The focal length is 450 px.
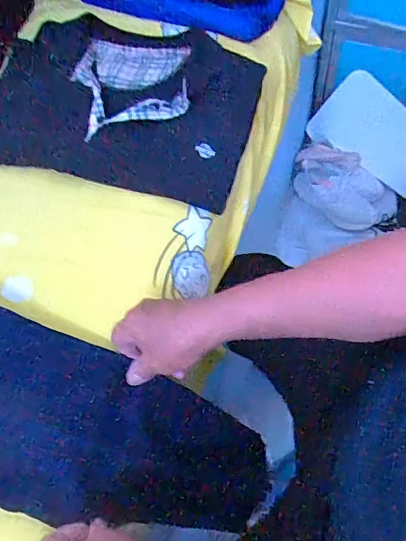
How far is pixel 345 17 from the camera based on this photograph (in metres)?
0.95

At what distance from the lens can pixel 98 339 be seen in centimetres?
51.1

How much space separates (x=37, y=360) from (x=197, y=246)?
22.5cm

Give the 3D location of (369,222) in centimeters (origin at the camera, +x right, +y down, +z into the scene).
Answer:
(46.5, -13.2, 123.4)

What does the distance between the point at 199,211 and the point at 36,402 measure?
28.9 centimetres

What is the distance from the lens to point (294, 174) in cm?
124.0

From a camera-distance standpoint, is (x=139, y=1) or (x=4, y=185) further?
(x=139, y=1)

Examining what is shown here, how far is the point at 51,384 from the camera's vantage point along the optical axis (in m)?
0.48

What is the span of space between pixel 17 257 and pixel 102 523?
309 mm

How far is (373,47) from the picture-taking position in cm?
102.7

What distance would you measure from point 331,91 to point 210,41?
1.984 feet

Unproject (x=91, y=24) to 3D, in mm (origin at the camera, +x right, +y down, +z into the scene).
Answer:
(-156, -348, 669)

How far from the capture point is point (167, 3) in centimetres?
67.3

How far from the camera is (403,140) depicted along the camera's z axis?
1156 millimetres

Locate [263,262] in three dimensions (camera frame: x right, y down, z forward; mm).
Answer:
(98, -12, 723)

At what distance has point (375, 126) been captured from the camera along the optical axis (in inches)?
45.90

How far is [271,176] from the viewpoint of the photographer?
1.25m

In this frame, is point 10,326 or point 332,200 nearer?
point 10,326

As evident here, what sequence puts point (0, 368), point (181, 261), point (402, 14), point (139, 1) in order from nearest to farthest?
point (0, 368) < point (181, 261) < point (139, 1) < point (402, 14)

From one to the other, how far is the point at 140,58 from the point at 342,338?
0.48 meters

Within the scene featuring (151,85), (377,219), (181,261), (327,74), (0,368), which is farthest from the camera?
(377,219)

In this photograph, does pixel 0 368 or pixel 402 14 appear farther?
pixel 402 14

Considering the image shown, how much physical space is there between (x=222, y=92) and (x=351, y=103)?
64.3 cm
